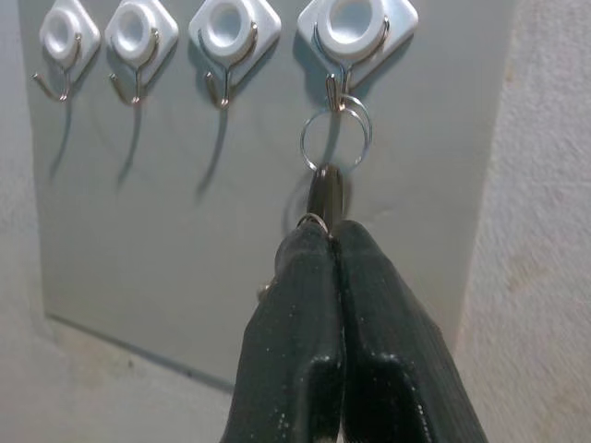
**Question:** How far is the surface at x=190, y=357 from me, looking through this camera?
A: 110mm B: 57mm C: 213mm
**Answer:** C: 213mm

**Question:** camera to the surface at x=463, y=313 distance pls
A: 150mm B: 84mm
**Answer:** A: 150mm

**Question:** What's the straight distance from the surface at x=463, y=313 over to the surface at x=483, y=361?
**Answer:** 22mm

